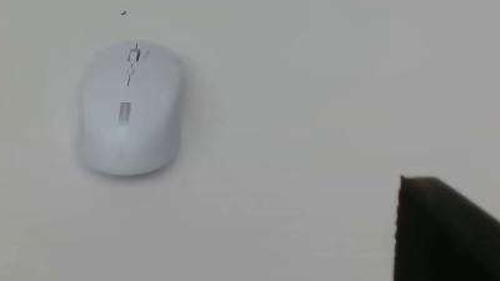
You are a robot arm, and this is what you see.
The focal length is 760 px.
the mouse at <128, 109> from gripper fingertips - 30.6 centimetres
